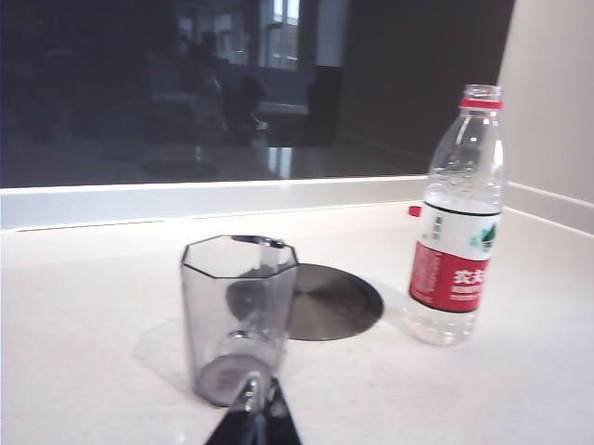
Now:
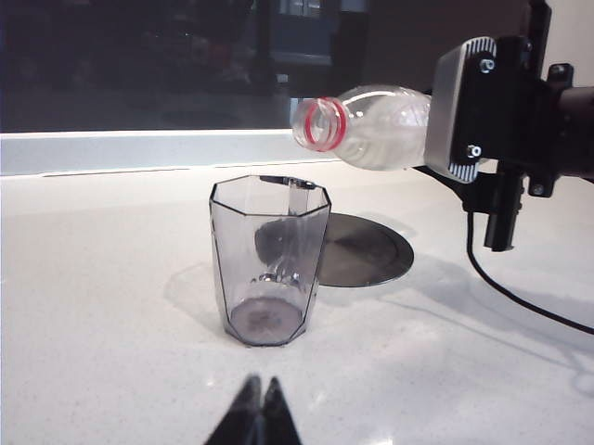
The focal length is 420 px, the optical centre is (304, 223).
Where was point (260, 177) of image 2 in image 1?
[231, 237]
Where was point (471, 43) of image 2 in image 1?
moved
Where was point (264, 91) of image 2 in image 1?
[241, 145]
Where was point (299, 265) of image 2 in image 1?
[269, 321]
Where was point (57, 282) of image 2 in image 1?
[26, 342]
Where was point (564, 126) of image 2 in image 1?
moved
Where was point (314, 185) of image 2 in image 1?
[283, 245]
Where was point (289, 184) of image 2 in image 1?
[260, 243]
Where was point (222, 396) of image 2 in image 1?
out of view
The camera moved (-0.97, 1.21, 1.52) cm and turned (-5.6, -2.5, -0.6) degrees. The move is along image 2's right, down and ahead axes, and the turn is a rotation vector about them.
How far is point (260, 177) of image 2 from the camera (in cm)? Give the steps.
Match in image 1: (231, 237)
Lens distortion: small
Corrected for the turn = (231, 237) rotated by (5.6, 2.5, 0.6) degrees = (250, 195)
Shift in y = 195 - 177 = 18 px
Pixels from centre = 195 - 223 = -28 px
Depth = (focal length * move down - pixels from centre * move ahead) / shift = (420 * 1.21 - (-28) * 1.52) / 18 = (508.2 - (-42.56)) / 18 = 550.76 / 18 = 30.6 cm
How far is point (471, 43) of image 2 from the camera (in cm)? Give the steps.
Match in image 1: it moved, so can't triangulate
Depth ~ 23.4 cm
